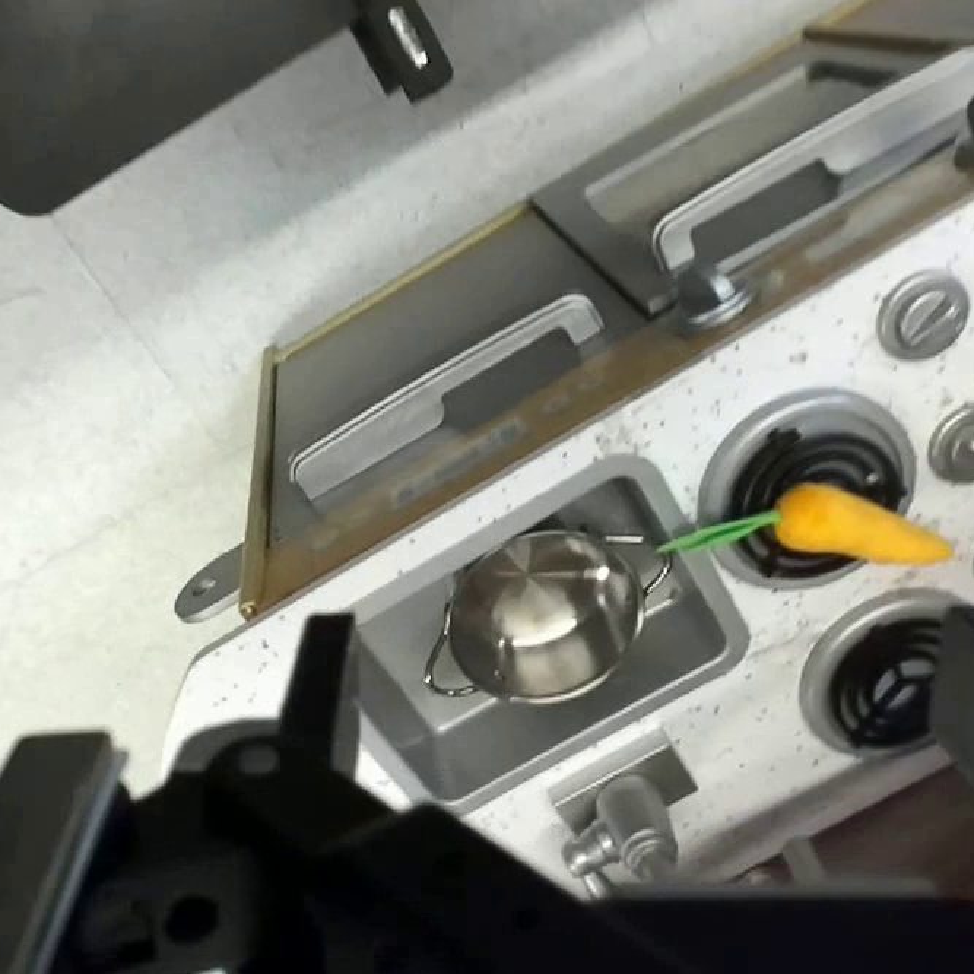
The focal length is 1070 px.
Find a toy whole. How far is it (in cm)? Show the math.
Location: (853, 527)
Edge pixels: (805, 554), (809, 483)
Apparent span = sqrt((809 - 805)**2 + (554 - 483)**2) = 71 px
True span ~ 4.3 cm
Depth = focal length * true span / apparent span = 1070 * 4.3 / 71 = 64.8 cm
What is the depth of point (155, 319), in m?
1.20
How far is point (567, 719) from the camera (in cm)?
74.0
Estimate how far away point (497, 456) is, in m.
0.67
